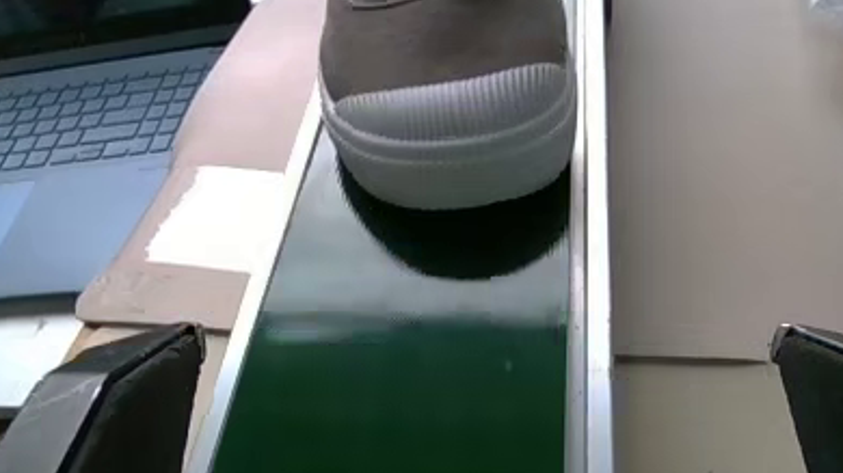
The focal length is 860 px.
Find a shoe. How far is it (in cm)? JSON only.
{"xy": [448, 78], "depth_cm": 21.3}
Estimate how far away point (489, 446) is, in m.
0.175
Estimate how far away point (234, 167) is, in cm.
36.7
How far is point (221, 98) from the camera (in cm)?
40.5
